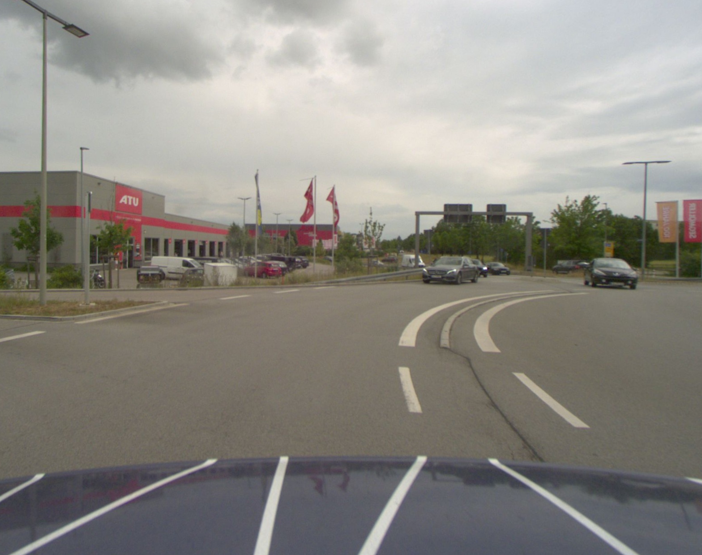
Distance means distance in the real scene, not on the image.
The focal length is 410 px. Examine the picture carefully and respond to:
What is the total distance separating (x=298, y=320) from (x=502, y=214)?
4143 centimetres

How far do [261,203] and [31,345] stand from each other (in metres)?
20.5

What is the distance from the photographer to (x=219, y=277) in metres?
19.9

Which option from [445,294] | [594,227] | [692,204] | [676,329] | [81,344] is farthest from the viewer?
[594,227]

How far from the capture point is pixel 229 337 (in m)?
7.60

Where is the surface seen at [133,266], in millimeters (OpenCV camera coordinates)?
(-25165, -1195, 43302)

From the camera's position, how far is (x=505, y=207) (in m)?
47.3

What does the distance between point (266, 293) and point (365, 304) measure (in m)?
4.90

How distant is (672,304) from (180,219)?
178ft

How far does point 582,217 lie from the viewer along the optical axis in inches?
2321

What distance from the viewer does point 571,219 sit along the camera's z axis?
58.0 metres

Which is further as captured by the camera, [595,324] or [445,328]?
[595,324]

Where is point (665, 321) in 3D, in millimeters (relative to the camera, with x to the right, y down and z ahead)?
(7463, 1030, 11462)

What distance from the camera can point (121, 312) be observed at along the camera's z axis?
9890 millimetres

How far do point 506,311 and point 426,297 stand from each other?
13.1ft

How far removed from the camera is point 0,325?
8228 millimetres

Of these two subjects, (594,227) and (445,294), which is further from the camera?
(594,227)

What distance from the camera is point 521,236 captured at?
7399cm

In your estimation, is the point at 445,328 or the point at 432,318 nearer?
the point at 445,328

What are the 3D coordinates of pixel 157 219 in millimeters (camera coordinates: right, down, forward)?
(-24130, -7117, 46939)

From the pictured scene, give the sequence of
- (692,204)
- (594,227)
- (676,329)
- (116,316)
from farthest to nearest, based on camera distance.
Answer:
(594,227), (692,204), (676,329), (116,316)

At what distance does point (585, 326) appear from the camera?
405 inches

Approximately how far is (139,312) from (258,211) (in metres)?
16.0
